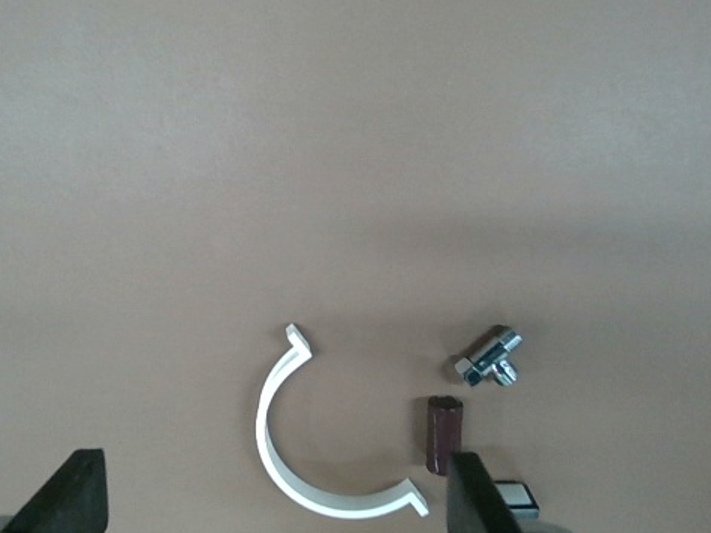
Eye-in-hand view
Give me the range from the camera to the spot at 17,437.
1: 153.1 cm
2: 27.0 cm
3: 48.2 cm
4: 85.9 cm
3: 48.2 cm
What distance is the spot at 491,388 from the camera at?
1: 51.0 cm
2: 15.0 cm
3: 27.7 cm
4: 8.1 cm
1: 51.0 cm
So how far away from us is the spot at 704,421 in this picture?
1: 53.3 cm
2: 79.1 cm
1: 53.3 cm
